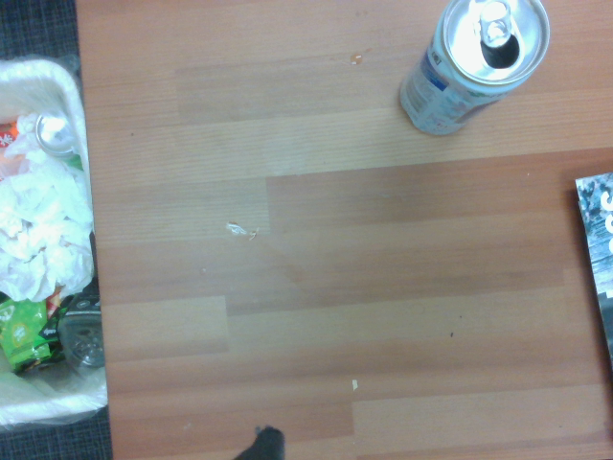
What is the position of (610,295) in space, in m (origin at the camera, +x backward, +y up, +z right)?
(-0.483, -0.053, 0.251)

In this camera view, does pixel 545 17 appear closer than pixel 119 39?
Yes

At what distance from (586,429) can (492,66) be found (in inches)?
12.81

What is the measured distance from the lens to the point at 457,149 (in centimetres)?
50.1

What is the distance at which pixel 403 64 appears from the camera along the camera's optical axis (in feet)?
1.651

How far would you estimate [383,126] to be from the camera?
1.645 feet

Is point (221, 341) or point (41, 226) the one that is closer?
point (221, 341)

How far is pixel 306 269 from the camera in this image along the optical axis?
49.8 cm

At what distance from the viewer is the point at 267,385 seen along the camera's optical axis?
495 millimetres

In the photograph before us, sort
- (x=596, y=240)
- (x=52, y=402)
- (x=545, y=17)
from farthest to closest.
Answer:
1. (x=52, y=402)
2. (x=596, y=240)
3. (x=545, y=17)

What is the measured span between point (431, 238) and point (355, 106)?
0.429 feet

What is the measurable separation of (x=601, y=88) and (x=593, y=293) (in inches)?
6.92

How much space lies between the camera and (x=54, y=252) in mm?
807

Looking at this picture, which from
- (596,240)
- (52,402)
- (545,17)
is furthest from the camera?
(52,402)

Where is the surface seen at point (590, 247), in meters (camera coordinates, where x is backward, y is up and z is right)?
(-0.488, -0.014, 0.237)

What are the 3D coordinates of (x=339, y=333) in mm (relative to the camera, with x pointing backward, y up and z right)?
(-496, -87, 29)

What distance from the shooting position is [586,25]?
50.5cm

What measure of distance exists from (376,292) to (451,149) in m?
0.140

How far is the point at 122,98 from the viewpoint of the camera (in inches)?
19.75

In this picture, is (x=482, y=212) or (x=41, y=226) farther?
(x=41, y=226)

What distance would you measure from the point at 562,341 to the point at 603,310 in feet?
0.138

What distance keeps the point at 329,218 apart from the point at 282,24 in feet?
0.569

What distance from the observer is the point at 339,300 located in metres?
0.497
